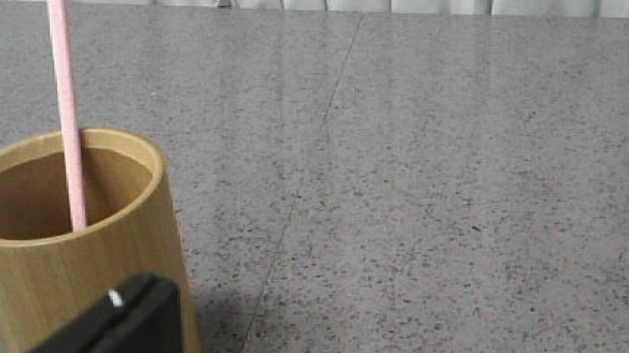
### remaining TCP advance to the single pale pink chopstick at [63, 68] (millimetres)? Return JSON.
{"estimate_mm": 208}

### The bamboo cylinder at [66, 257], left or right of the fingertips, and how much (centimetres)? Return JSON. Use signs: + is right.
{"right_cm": -12}

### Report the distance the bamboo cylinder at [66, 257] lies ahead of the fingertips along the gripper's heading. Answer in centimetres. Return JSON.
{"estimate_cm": 13}

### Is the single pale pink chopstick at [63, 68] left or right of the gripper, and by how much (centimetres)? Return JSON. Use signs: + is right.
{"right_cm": -15}

